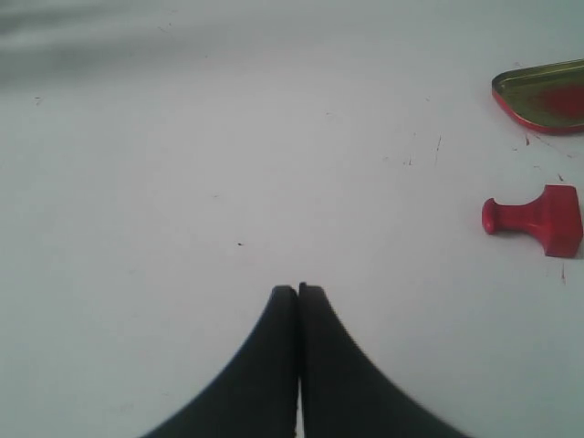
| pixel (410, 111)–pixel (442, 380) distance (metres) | 0.232 |
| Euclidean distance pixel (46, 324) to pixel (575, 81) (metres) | 0.440 |
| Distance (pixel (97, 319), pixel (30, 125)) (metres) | 0.238 |
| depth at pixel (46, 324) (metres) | 0.262 |
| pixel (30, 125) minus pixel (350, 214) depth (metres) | 0.107 |
